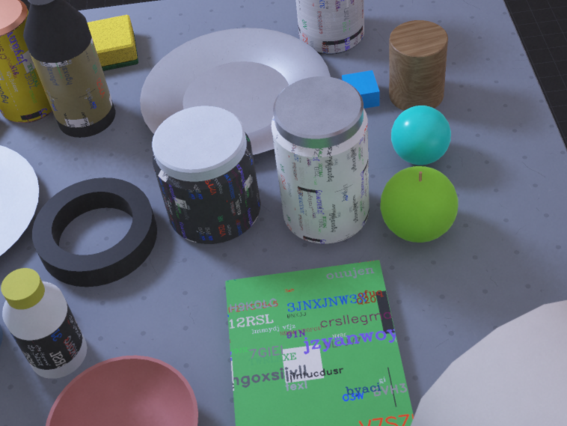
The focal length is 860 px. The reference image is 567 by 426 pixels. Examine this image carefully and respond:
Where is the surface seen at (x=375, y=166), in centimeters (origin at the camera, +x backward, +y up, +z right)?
(-84.5, 4.5, 9.0)

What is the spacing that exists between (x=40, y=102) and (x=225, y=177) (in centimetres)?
28.7

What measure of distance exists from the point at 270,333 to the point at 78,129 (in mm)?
331

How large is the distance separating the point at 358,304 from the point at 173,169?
0.193 m

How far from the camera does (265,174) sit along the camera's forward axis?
2.795 feet

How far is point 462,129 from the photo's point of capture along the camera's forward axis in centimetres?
86.7

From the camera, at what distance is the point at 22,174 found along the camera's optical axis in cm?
86.2

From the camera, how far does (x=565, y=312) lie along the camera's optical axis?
1.226 ft

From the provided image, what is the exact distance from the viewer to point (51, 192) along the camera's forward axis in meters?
0.862

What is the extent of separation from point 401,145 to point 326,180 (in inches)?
4.99

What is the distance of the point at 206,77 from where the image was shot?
3.108 ft

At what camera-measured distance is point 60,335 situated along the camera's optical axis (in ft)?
2.258

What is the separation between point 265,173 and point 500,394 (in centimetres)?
52.1

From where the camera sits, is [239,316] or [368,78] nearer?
[239,316]

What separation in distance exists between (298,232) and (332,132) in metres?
0.132

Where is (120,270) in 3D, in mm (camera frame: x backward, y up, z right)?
(-776, -52, -147)

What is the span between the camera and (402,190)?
0.744 m

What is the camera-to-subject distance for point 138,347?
73.5 centimetres

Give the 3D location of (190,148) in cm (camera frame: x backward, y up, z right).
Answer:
(-74.1, 5.5, -8.0)
